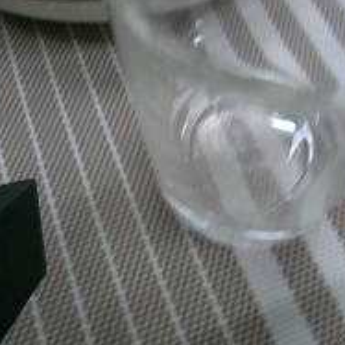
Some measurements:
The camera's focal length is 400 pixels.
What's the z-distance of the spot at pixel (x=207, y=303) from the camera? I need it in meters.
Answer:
~0.122 meters
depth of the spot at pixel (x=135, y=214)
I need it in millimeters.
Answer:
~135 millimeters
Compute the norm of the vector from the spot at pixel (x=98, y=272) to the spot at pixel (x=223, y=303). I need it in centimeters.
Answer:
~4.1 centimeters
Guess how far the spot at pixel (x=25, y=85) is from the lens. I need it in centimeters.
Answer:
~16.1 centimeters
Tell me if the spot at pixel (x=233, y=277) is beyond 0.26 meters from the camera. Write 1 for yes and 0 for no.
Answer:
0
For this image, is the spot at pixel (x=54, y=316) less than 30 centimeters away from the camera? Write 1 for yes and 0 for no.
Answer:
1
